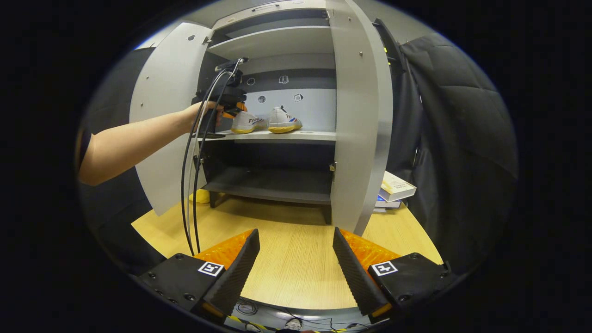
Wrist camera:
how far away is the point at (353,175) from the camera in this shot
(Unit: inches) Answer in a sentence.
The camera is 7.8 inches from the point at (353,175).
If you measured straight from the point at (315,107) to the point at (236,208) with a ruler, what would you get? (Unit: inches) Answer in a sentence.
It comes to 23.1 inches.
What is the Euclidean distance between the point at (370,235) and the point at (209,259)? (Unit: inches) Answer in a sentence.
I'd say 19.9 inches.
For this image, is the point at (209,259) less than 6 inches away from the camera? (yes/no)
yes
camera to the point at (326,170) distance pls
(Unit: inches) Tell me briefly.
Maybe 25.9 inches.
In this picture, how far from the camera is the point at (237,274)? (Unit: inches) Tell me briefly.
Somewhere near 2.8 inches.
